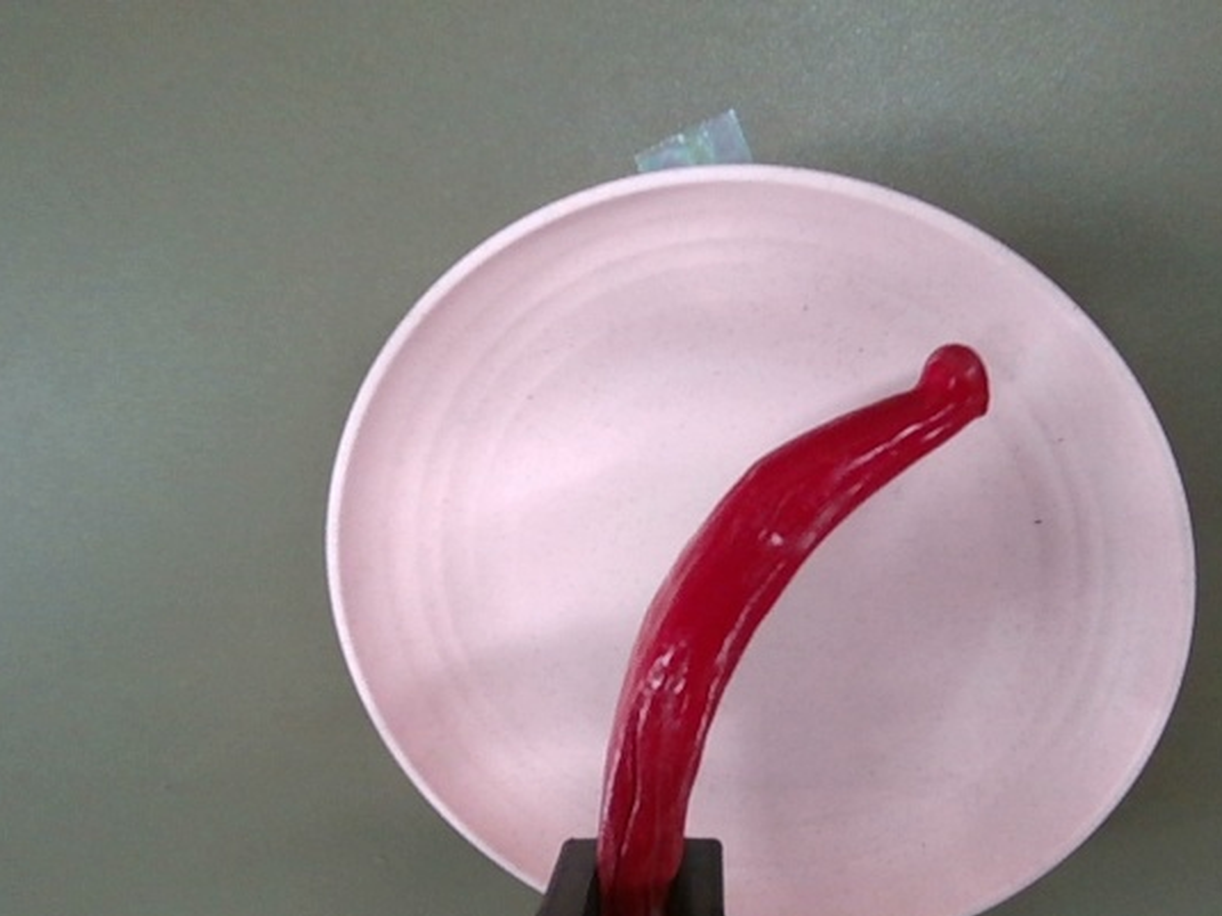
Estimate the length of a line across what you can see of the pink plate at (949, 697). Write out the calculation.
Physical size ≈ 20.0 cm
Edge pixels: (340, 448), (1187, 649)
Size in pixels = sqrt((1187 - 340)^2 + (649 - 448)^2) = 871 px
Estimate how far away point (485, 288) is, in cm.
19.9
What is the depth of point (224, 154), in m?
0.213
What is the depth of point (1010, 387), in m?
0.196
